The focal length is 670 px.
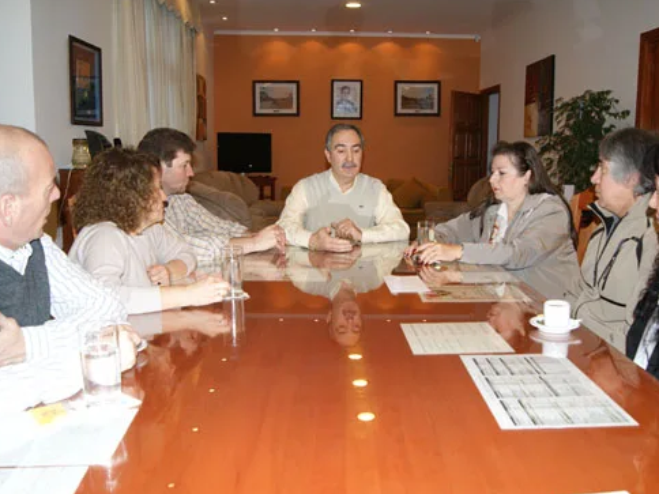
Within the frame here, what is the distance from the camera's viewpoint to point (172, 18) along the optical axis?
772 cm

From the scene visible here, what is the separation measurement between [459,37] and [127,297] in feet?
34.5

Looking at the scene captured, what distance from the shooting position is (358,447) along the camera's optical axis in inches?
38.6

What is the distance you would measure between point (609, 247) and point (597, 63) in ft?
16.2

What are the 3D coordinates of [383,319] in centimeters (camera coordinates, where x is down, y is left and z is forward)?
(18, -14, 171)

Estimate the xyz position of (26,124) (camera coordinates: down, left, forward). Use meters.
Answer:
(-0.77, 1.91, 4.27)

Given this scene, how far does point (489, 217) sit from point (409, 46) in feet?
29.1

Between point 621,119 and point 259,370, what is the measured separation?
5445mm

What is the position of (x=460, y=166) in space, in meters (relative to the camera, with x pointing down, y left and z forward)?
(-1.26, -2.07, 10.49)

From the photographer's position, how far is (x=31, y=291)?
157 cm

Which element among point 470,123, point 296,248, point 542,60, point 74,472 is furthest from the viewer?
point 470,123

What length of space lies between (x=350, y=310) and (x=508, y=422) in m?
0.79

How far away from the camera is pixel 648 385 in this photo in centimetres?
122

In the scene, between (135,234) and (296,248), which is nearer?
(135,234)

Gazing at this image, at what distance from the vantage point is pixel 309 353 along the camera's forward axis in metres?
1.43

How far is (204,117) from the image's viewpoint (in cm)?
993

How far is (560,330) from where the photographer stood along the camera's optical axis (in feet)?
5.08

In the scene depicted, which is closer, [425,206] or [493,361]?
[493,361]

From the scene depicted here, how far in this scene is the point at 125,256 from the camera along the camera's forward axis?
2.02m

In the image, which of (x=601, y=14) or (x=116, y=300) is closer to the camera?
(x=116, y=300)

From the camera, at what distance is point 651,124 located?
5513 millimetres

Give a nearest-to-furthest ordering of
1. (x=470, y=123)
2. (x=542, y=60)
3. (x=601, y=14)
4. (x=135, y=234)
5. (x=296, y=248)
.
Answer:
(x=135, y=234), (x=296, y=248), (x=601, y=14), (x=542, y=60), (x=470, y=123)

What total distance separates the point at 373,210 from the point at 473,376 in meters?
2.30
